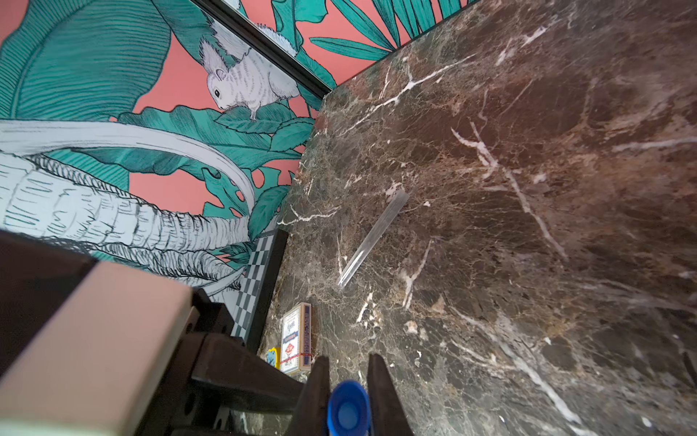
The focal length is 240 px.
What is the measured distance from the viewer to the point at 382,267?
289 mm

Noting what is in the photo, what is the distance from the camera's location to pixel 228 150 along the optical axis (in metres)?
0.598

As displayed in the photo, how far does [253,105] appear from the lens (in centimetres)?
61.3

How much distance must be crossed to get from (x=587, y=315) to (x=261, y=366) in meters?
0.188

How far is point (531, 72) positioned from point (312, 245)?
0.362m

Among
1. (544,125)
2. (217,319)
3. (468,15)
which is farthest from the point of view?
(468,15)

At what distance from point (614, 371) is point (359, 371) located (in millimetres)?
201

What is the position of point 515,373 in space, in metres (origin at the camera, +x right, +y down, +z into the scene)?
(0.115, 0.094, 0.164)

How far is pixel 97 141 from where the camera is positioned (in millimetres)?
475

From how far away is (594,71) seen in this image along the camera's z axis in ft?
0.604

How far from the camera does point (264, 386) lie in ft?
0.351

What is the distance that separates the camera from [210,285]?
2.038 ft

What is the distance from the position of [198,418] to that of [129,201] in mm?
580

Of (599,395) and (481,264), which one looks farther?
(481,264)

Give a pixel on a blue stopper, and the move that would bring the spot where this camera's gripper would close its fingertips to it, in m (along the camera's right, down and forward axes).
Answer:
(347, 411), offset (0.000, 0.003, -0.020)

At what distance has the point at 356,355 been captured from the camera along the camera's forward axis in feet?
0.913

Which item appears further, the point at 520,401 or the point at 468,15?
the point at 468,15

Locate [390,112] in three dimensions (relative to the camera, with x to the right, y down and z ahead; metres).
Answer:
(0.071, -0.163, 0.384)
